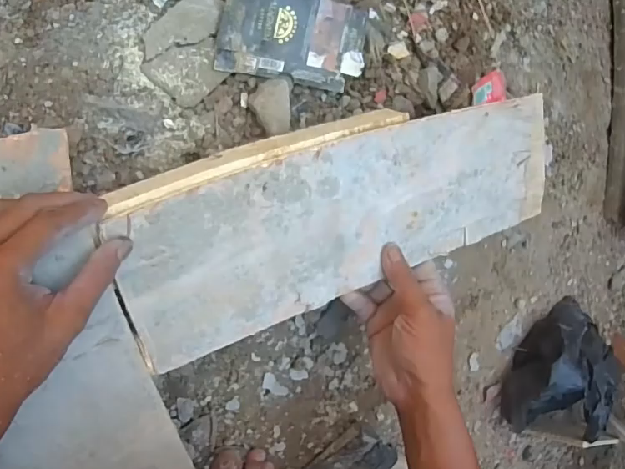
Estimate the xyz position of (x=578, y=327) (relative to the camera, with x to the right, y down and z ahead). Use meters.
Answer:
(0.358, 0.110, 0.618)

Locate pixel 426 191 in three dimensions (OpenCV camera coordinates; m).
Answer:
(0.093, -0.037, 0.418)

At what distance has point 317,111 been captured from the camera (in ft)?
1.47

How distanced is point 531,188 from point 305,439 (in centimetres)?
35.3

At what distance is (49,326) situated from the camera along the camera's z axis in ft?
0.86

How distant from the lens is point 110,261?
0.30 m

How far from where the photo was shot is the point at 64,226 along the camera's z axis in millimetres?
268

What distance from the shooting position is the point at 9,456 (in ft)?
1.01

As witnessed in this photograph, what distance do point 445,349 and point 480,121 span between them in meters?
0.20

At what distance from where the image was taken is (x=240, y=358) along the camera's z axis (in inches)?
18.48

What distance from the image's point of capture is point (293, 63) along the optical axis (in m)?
0.42

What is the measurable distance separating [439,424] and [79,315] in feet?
0.93

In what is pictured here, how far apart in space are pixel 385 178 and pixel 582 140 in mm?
451

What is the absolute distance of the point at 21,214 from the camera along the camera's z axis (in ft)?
0.85

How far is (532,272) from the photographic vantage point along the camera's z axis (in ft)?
2.08

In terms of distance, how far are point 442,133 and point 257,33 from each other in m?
0.17

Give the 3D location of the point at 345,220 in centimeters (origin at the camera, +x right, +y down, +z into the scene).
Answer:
(2.5, -1.1, 39.1)
